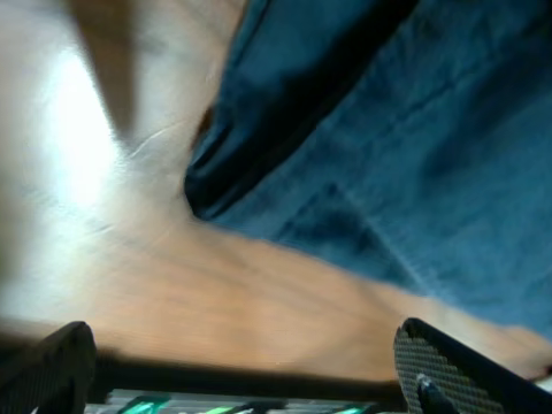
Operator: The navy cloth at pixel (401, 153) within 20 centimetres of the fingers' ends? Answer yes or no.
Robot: Yes.
